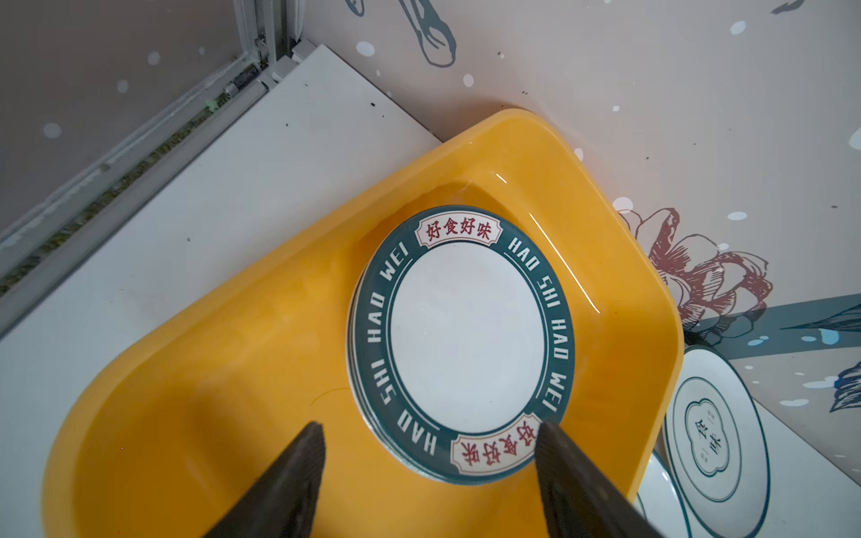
Question: Would the part of the plate @ <713, 428> survive a crop that discards the left half of the image?
Answer: yes

Question: A hand reaching in from which edge of the photo is more likely to knock the plate @ <713, 428>, right or left?
Answer: right

